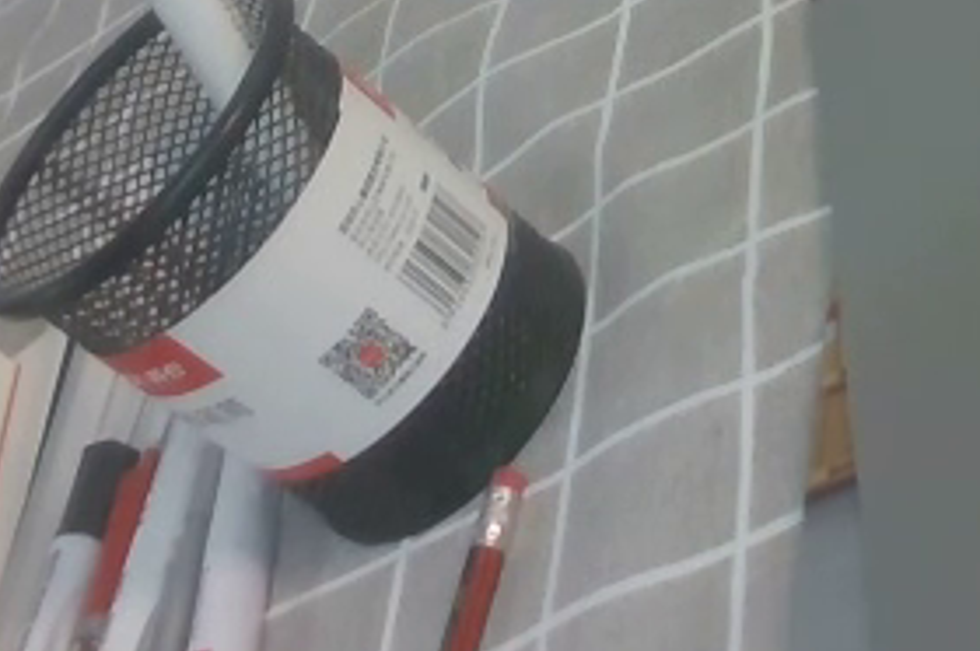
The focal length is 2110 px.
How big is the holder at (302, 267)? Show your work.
True span: about 11.8 cm
Edges: (71, 85), (485, 478)
Span in the image = sqrt((485 - 71)^2 + (478 - 85)^2) = 571 px
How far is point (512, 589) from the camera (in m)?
0.416
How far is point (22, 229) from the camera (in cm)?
42.4
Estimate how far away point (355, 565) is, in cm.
45.3
